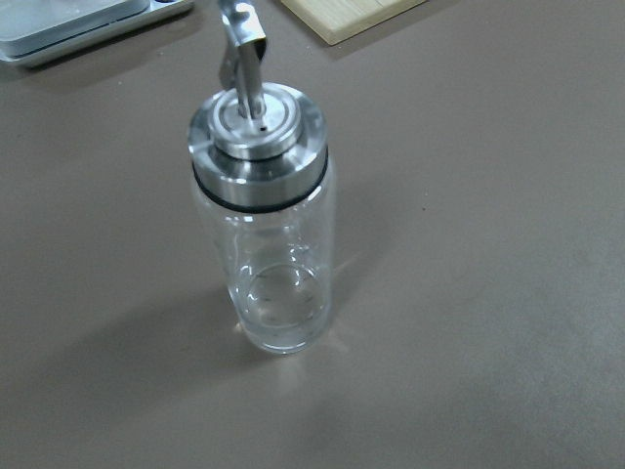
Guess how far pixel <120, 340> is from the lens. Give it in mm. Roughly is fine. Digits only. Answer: 294
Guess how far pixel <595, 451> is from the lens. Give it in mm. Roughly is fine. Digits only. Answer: 254
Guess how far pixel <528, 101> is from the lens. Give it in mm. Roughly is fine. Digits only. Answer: 393
